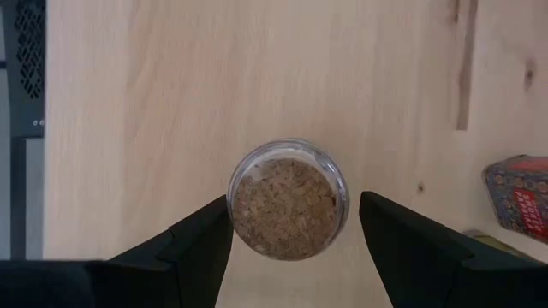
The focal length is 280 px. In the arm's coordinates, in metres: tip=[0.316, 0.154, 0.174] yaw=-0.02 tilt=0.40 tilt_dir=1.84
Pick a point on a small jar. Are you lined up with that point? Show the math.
Small jar: pixel (295, 152)
Going straight down, the gripper lands at: (301, 205)
Gap right in the image: about -0.001 m
Gap up in the image: about 0.019 m
Image right, in the arm's axes = (cos(yaw), sin(yaw)) = (cos(-0.02), sin(-0.02)) = (1.000, -0.020)
Image up, in the arm's axes = (-sin(yaw), cos(yaw)) = (0.020, 1.000)
Move = gap right * image right + gap up * image up = -0.001 * (1.000, -0.020) + 0.019 * (0.020, 1.000) = (-0.001, 0.019) m
Target = tip + move = (0.316, 0.154) + (-0.001, 0.019) = (0.315, 0.173) m
Distance to move = sqrt((-0.001)^2 + 0.019^2) = 0.019 m
Lined up (within 0.02 m)? 0.019 < 0.02, so yes
